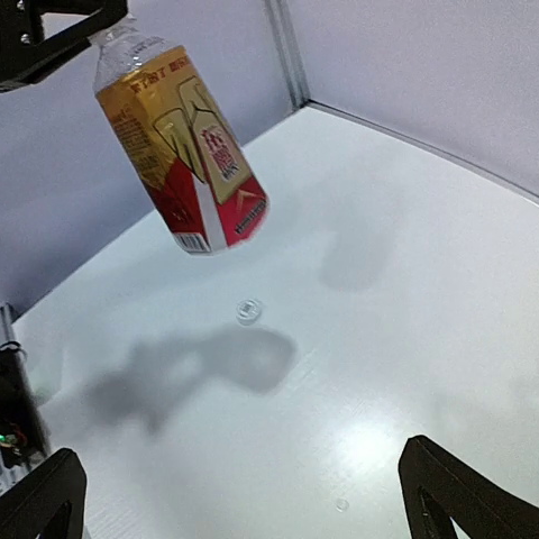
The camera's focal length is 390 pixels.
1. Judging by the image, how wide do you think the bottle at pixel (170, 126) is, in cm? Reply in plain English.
The real-world width of the bottle at pixel (170, 126) is close to 7.0 centimeters.
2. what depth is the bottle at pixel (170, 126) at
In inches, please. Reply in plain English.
From the lens, the bottle at pixel (170, 126) is about 9.4 inches away.
